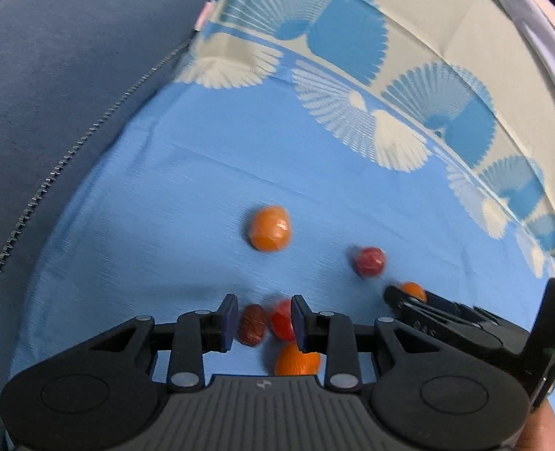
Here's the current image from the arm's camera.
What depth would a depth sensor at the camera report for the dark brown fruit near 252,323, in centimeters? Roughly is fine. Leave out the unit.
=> 19
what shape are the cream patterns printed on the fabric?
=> fan shapes
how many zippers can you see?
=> just one
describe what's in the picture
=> Several small orange, red and dark fruit-like balls lie on blue fabric with a fan print, with a black gripper in the foreground.
